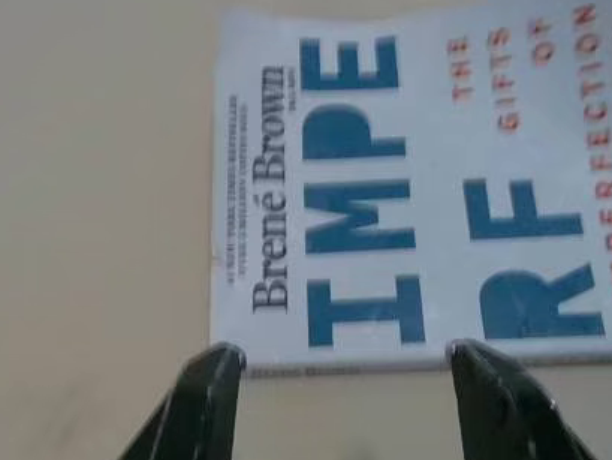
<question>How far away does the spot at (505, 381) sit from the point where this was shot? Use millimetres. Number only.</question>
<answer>86</answer>
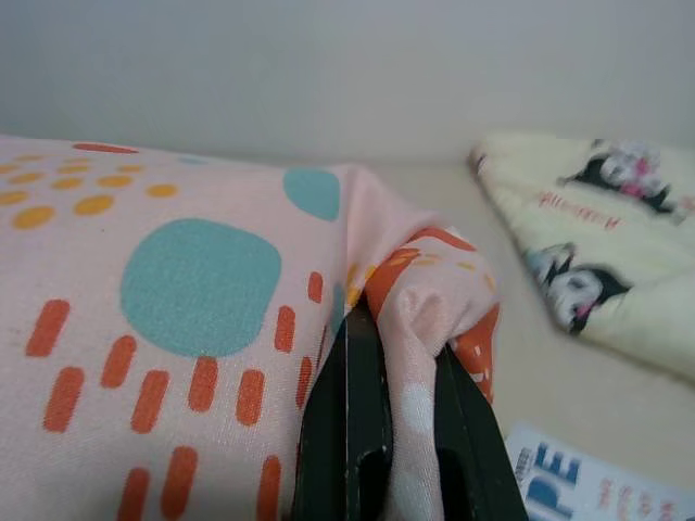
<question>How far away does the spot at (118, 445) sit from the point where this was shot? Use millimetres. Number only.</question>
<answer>61</answer>
